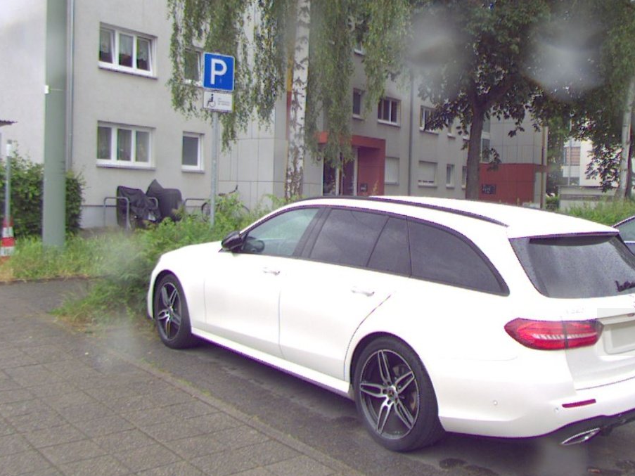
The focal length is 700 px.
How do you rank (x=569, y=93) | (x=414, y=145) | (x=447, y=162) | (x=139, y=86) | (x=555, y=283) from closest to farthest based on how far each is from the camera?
(x=555, y=283) → (x=139, y=86) → (x=569, y=93) → (x=414, y=145) → (x=447, y=162)

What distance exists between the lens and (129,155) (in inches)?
811

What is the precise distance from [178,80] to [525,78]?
1437cm

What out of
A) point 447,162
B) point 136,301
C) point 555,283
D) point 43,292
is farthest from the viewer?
point 447,162

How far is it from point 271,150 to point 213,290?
16236mm

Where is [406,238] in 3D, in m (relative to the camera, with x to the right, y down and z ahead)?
(0.57, 0.00, 4.46)

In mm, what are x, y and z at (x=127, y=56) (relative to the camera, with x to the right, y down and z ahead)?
(-6123, -5643, 22616)

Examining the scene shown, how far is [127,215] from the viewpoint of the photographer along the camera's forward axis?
1845 cm

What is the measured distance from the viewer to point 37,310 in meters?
7.66

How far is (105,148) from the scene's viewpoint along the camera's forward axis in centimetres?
2019

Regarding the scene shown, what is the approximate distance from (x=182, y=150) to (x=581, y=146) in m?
49.2

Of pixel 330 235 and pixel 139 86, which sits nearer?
pixel 330 235

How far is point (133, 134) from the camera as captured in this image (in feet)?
67.7

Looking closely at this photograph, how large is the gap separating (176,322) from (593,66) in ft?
66.6

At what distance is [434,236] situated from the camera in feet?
14.1

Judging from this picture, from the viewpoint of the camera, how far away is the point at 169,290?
6660 mm

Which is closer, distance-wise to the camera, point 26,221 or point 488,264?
point 488,264

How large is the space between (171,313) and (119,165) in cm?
1440

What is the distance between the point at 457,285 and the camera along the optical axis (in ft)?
13.3

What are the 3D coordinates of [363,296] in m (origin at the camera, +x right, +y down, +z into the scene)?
(0.29, 0.36, 4.47)

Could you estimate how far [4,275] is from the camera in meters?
9.46

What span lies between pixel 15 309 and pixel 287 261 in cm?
395

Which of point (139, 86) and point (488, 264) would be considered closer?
point (488, 264)
